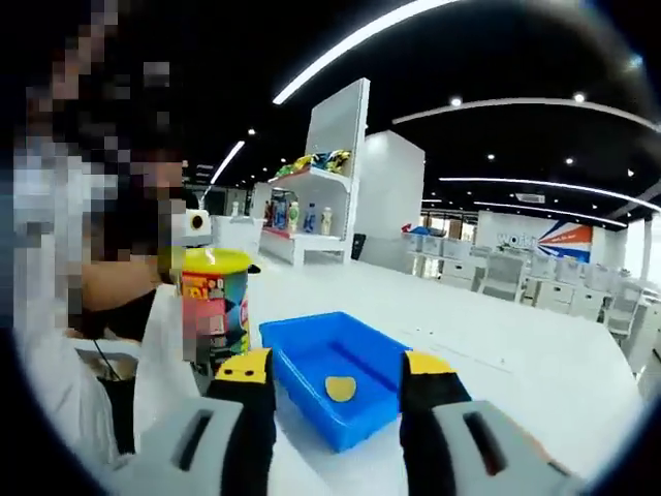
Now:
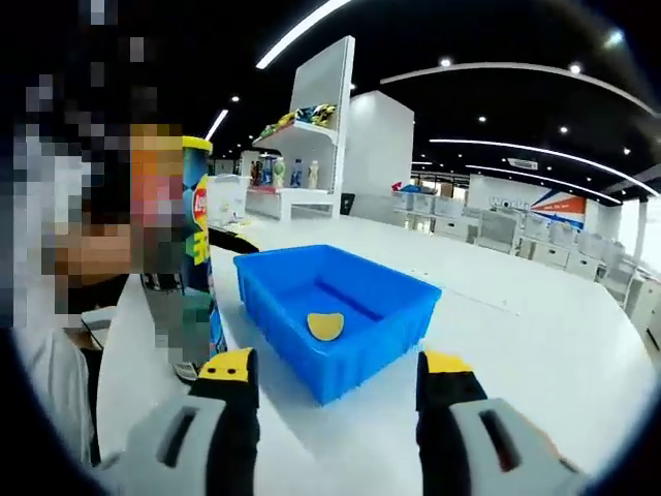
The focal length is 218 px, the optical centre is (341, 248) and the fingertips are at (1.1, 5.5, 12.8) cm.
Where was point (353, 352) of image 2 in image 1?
[365, 416]
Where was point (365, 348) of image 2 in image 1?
[375, 412]
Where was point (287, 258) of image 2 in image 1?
[307, 326]
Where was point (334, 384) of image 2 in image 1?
[349, 439]
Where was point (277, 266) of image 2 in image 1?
[297, 332]
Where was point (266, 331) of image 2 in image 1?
[289, 390]
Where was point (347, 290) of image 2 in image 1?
[360, 355]
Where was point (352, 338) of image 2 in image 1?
[364, 402]
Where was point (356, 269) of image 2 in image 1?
[369, 338]
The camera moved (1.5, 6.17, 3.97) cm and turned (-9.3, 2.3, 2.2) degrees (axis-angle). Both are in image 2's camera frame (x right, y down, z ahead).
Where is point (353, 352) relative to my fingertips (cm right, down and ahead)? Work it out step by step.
In image 1: (365, 416)
Lens distortion: too large to triangulate
Depth by eye ≈ 13.7 cm
Right of the camera ≈ 0.8 cm
Down from the camera ≈ 7.0 cm
From the fingertips = (right, down, depth) - fingertips = (0.8, 7.0, 13.7) - (1.1, 5.5, 12.8) = (-0.3, 1.5, 0.9) cm
Is that point where the fingertips would close? maybe
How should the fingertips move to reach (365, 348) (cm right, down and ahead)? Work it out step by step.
In image 1: (375, 412)
Lens distortion: too large to triangulate
Depth by eye ≈ 15.2 cm
Right of the camera ≈ 1.8 cm
Down from the camera ≈ 7.5 cm
From the fingertips = (right, down, depth) - fingertips = (1.8, 7.5, 15.2) - (1.1, 5.5, 12.8) = (0.7, 2.0, 2.4) cm
Is that point where the fingertips would close? no
